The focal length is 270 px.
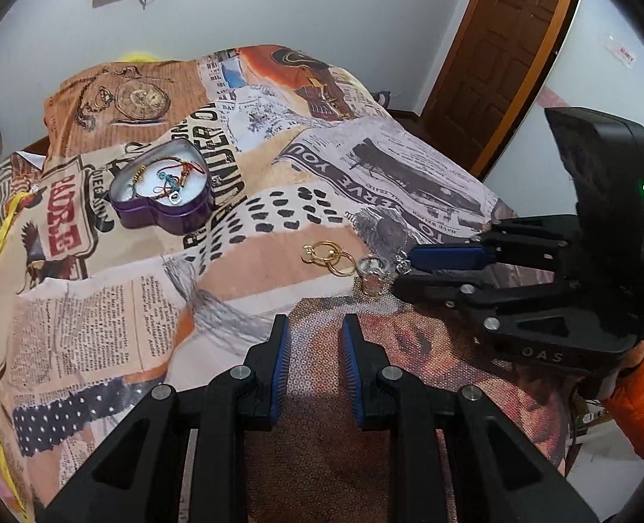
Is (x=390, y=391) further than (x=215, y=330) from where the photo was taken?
No

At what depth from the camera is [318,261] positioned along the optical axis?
16.6 centimetres

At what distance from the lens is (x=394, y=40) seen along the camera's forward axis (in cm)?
127.5

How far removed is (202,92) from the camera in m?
0.47

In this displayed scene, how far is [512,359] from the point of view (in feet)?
0.30

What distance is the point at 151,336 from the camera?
146mm

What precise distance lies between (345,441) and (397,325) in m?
0.07

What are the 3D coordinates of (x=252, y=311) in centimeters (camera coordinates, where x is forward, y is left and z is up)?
(13.6, 3.7, -2.7)

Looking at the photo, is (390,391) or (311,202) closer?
(390,391)

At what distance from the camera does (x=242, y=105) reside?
0.35 metres

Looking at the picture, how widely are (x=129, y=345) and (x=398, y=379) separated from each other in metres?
0.17

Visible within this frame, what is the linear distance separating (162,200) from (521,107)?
4.195 feet

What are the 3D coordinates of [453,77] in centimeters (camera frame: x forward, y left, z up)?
(146.4, -100.6, 138.8)

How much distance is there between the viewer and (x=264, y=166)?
241 mm

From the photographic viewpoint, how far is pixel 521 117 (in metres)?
0.78

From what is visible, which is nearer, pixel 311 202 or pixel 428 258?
pixel 428 258

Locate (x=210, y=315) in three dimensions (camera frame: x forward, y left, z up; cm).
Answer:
(13.1, 6.0, -2.9)

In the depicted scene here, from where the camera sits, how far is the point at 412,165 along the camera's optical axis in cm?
30.7

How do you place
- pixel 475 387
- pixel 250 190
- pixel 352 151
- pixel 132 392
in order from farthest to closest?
pixel 352 151
pixel 250 190
pixel 132 392
pixel 475 387

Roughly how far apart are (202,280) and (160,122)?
0.44m

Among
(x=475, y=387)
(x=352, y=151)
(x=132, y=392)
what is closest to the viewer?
(x=475, y=387)

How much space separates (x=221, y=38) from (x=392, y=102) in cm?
141.6

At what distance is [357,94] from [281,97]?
242 mm
